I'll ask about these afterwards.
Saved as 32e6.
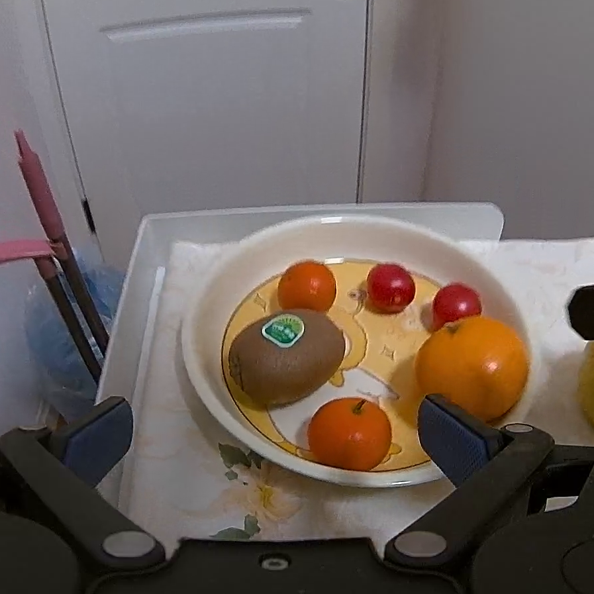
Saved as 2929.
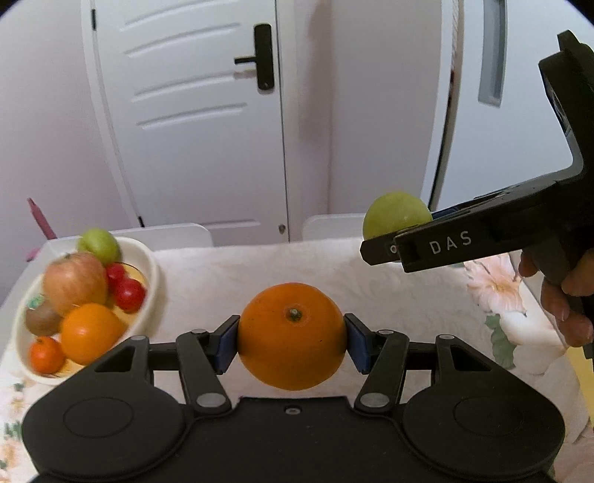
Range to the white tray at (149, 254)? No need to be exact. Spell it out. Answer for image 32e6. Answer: Thirty-three centimetres.
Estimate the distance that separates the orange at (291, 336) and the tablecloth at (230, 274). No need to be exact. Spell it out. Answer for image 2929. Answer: Eighteen centimetres.
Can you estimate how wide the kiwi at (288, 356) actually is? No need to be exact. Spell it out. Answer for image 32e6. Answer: Six centimetres.
